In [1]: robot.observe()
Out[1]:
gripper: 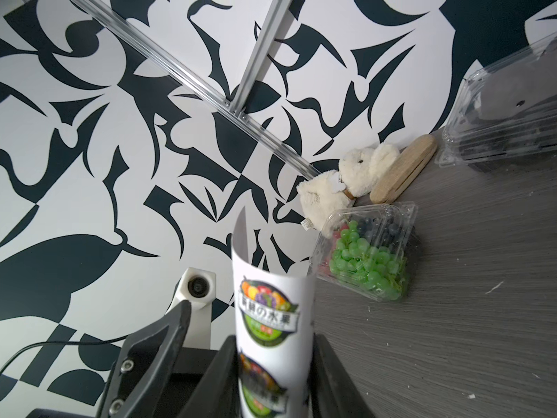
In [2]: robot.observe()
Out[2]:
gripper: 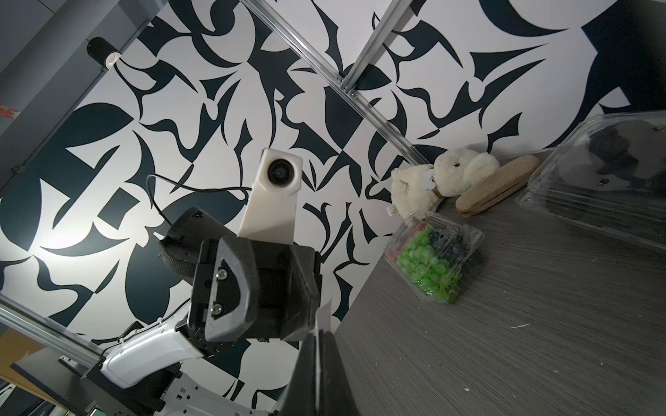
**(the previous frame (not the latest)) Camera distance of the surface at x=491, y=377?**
239 mm

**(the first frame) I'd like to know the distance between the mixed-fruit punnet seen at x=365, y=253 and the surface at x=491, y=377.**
188 mm

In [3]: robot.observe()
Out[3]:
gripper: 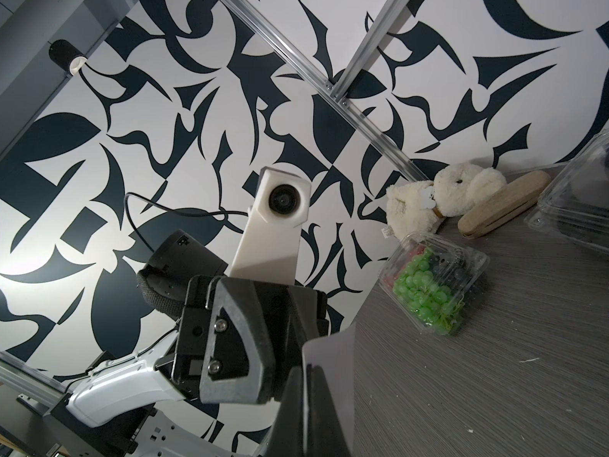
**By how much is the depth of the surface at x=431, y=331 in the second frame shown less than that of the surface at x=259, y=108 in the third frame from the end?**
251 mm

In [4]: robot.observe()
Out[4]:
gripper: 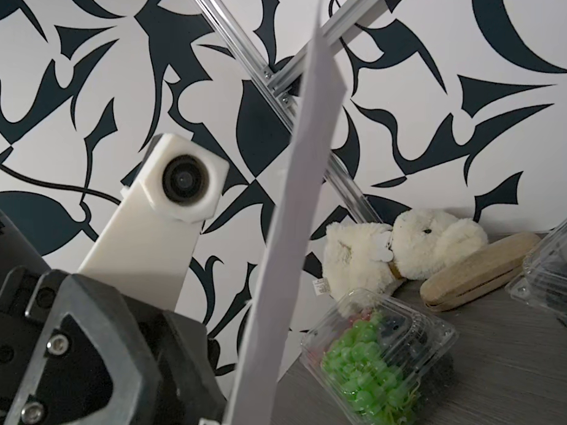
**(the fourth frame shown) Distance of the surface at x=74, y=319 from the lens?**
134 mm

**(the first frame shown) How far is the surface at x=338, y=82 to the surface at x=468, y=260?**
426 mm

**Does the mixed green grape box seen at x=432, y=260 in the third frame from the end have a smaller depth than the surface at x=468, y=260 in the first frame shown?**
no

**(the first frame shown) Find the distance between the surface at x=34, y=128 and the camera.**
508 mm

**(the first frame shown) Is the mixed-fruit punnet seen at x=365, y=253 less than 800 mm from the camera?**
yes

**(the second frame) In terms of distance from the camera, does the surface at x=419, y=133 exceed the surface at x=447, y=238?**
yes

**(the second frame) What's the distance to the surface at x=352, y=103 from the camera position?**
761 mm

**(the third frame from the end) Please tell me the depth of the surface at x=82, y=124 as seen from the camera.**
610 mm

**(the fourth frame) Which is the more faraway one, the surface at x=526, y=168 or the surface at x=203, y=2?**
the surface at x=203, y=2

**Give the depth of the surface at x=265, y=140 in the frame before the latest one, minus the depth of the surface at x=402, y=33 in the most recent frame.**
108 mm

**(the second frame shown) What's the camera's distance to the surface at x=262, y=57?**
705 mm

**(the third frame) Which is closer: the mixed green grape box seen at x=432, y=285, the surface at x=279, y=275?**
the surface at x=279, y=275

